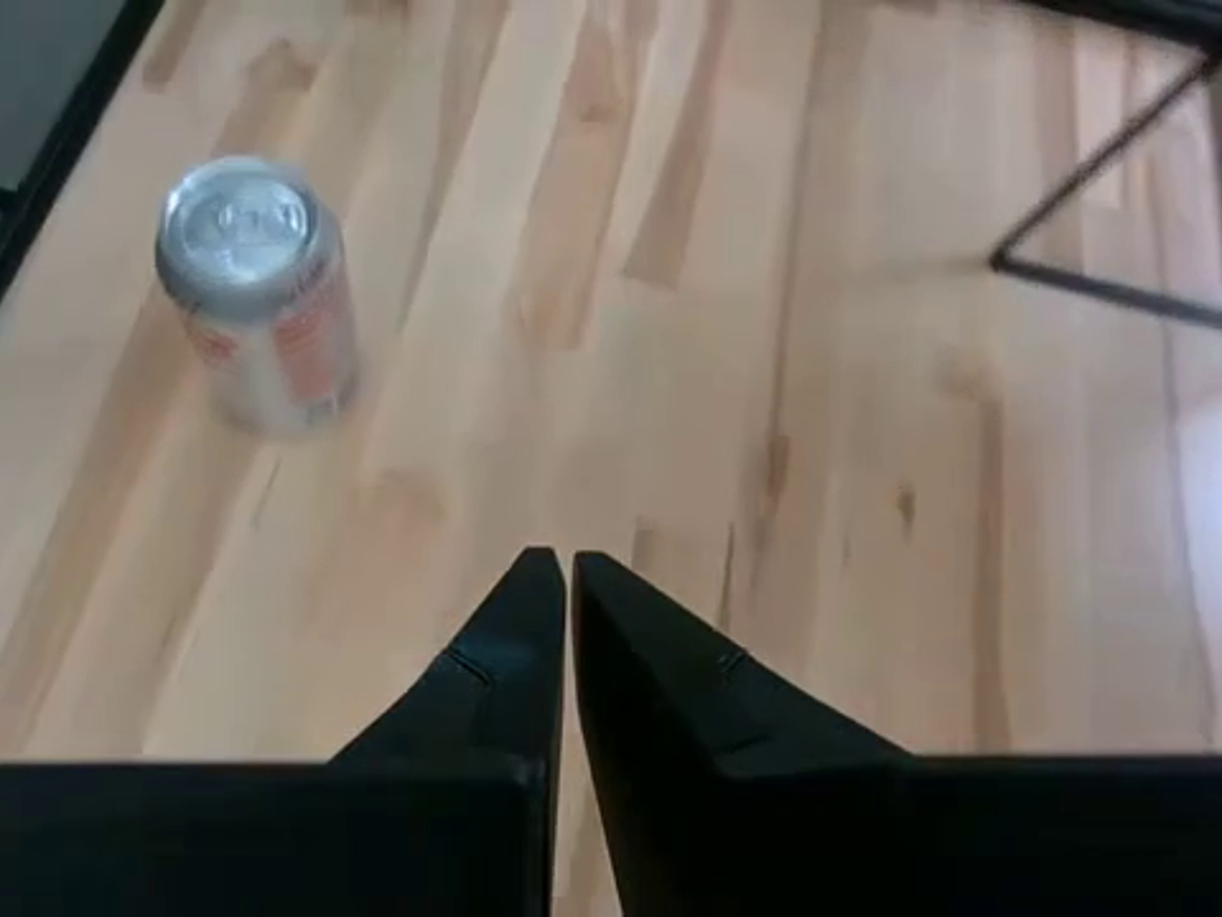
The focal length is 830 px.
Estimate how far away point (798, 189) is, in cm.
45.8
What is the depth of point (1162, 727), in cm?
37.0
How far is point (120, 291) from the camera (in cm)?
39.8
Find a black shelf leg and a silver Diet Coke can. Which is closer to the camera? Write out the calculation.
Black shelf leg: at (1123, 291), depth: about 45.3 cm
Silver Diet Coke can: at (260, 291), depth: about 27.7 cm
Depths: 27.7 < 45.3
Closer: silver Diet Coke can
